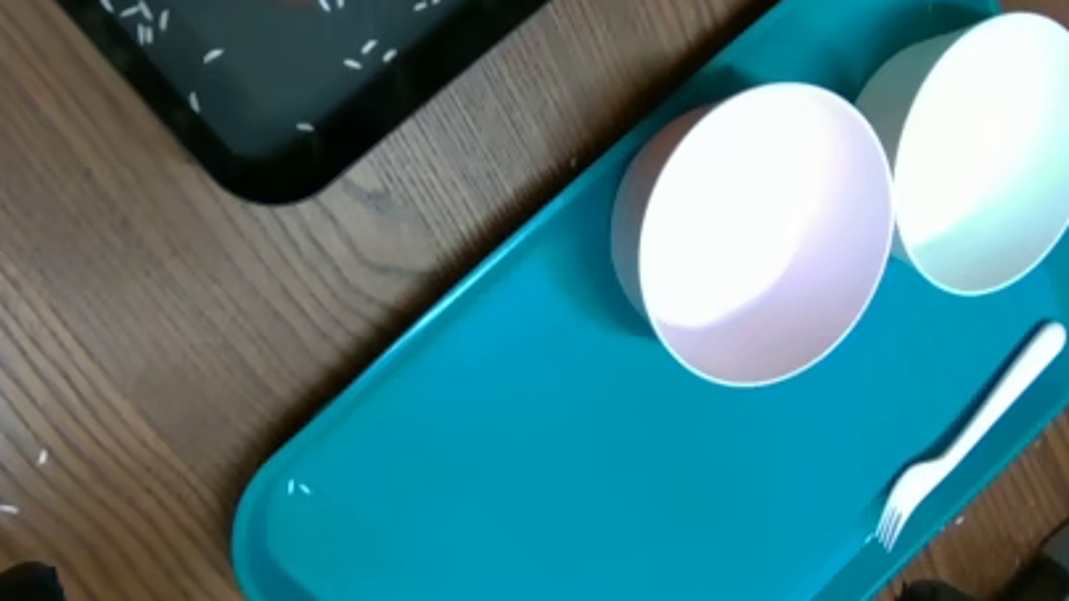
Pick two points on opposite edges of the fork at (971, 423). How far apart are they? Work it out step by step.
Real size ≈ 15.3 cm
Edges: (877, 533), (1058, 323)
Size in the image = √((1058 − 877)² + (533 − 323)²) = 277 px
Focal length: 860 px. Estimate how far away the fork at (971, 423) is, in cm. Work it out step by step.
Depth = focal length × real size / size in the image = 860 × 15.3 / 277 = 47.5 cm
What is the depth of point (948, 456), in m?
0.47
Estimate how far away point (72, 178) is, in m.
0.28
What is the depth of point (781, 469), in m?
0.44
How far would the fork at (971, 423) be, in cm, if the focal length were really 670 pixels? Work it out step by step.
Depth = focal length × real size / size in the image = 670 × 15.3 / 277 = 37.0 cm
